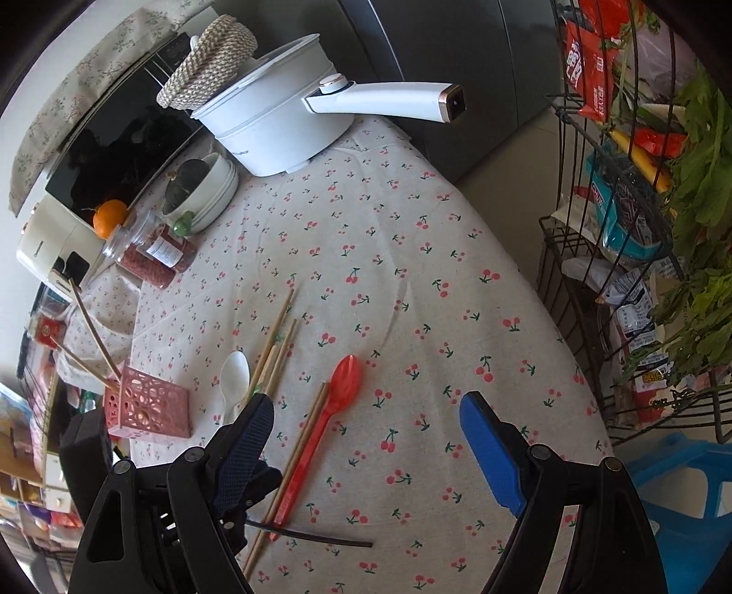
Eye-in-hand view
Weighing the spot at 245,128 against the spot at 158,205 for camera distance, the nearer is the spot at 245,128.
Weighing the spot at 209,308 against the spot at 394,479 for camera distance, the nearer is the spot at 394,479.
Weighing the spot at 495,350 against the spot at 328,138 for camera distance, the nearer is the spot at 495,350.
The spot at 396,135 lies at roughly 33.4 cm from the camera.
